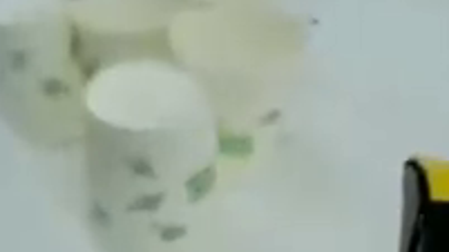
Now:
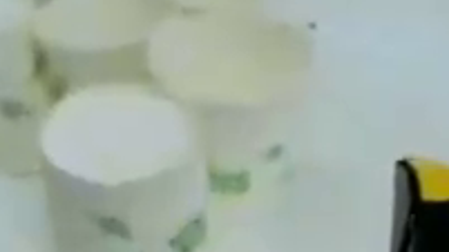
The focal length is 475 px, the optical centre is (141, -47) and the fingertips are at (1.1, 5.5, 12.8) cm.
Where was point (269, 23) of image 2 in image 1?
[276, 18]
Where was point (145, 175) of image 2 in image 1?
[168, 126]
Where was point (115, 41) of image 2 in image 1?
[141, 26]
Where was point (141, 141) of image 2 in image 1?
[165, 102]
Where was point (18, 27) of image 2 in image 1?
[57, 17]
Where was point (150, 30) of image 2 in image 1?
[171, 19]
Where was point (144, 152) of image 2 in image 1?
[167, 110]
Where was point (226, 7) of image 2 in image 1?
[239, 2]
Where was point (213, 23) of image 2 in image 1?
[226, 15]
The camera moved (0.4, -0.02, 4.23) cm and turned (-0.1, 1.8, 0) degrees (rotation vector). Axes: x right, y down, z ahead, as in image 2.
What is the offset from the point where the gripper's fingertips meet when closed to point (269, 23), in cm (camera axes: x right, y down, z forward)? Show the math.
Match in image 1: (276, 18)
Lens distortion: small
Corrected for the turn = (276, 18) rotated by (0.1, -1.8, 0) degrees = (260, 17)
Parallax in x = 260 − 269 = -9 px, too small to triangulate
Estimated depth ≈ 21.2 cm
Right of the camera ≈ 5.9 cm
Down from the camera ≈ 3.2 cm
From the fingertips = (right, down, depth) − fingertips = (5.9, 3.2, 21.2) − (1.1, 5.5, 12.8) = (4.8, -2.3, 8.4) cm
If I closed now, would that point be between the fingertips? no
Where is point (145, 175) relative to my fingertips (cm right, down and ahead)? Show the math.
Match in image 1: (168, 126)
Lens distortion: too large to triangulate
Estimated depth ≈ 13.0 cm
Right of the camera ≈ 0.1 cm
Down from the camera ≈ 6.6 cm
From the fingertips = (right, down, depth) − fingertips = (0.1, 6.6, 13.0) − (1.1, 5.5, 12.8) = (-1.0, 1.1, 0.2) cm
If I closed now, would that point be between the fingertips? maybe
